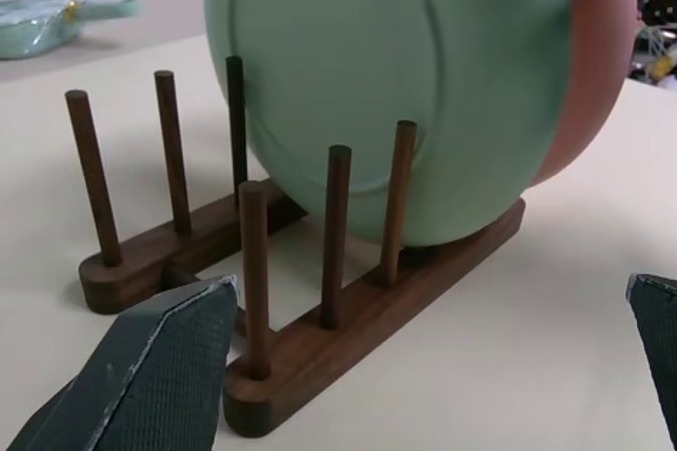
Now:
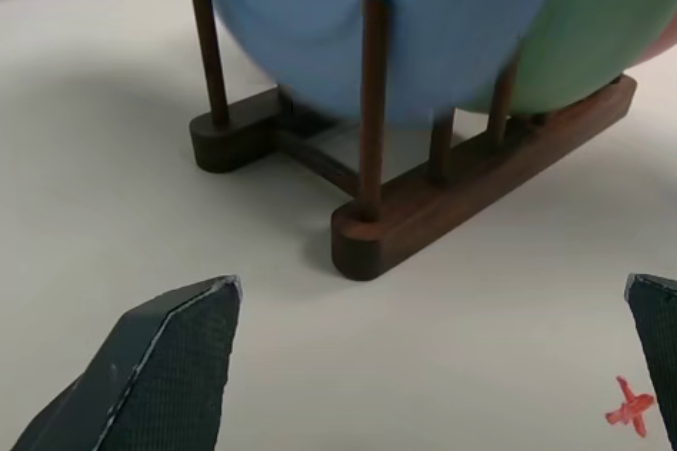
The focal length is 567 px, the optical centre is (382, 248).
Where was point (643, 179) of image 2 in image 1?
[531, 301]
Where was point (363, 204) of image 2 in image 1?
[253, 364]
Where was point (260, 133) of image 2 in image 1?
[155, 272]
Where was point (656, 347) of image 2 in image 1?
on the gripper
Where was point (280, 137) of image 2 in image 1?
[176, 276]
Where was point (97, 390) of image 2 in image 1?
on the gripper
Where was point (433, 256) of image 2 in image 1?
[328, 403]
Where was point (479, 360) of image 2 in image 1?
out of view
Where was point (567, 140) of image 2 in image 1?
[460, 265]
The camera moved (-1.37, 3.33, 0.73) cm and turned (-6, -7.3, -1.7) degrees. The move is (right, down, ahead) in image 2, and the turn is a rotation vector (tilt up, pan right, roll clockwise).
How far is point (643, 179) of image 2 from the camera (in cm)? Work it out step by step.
In image 1: (531, 301)
Lens distortion: small
With the camera's turn undone = (531, 301) rotated by (6, 7.3, 1.7) degrees = (610, 248)
Parallax in y = 248 − 179 = 69 px
Pixels from centre = 248 − 248 = 0 px
Depth = (focal length × move down − pixels from centre × move ahead) ÷ parallax = (567 × 3.33 − 0 × 0.73) ÷ 69 = (1888.11 − 0) ÷ 69 = 1888.11 ÷ 69 = 27.4 cm
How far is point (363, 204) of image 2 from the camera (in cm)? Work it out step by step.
In image 1: (253, 364)
Lens distortion: small
With the camera's turn undone = (253, 364) rotated by (6, 7.3, 1.7) degrees = (326, 299)
Parallax in y = 299 − 204 = 95 px
Pixels from centre = 299 − 248 = 51 px
Depth = (focal length × move down − pixels from centre × move ahead) ÷ parallax = (567 × 3.33 − 51 × 0.73) ÷ 95 = (1888.11 − 37.23) ÷ 95 = 1850.88 ÷ 95 = 19.5 cm
